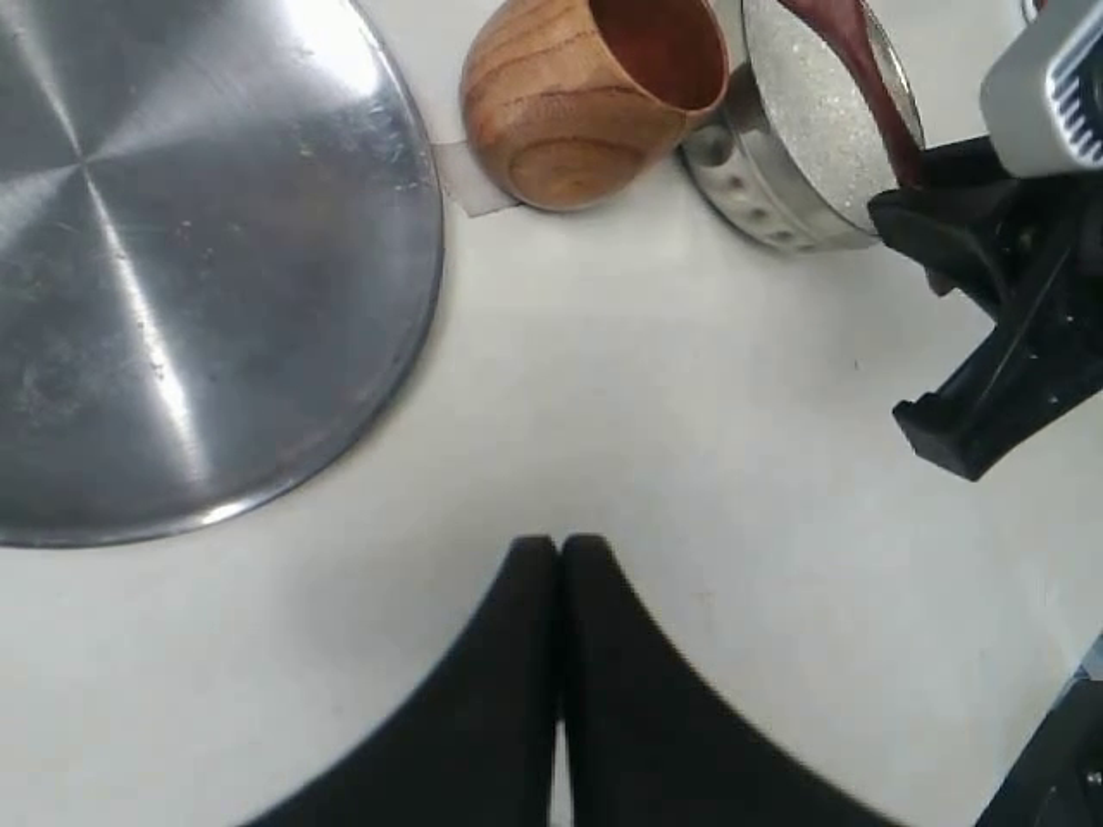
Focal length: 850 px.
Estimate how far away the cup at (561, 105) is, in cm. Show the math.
Actual size ≈ 8.6 cm
Edge pixels: (462, 105), (716, 105)
Apparent size = 716 - 462 = 254 px
Distance from the camera = focal length · actual size / apparent size = 850 · 8.6 / 254 = 28.8 cm
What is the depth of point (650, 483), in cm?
32.7
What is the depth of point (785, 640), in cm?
35.4
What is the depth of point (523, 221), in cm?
32.1
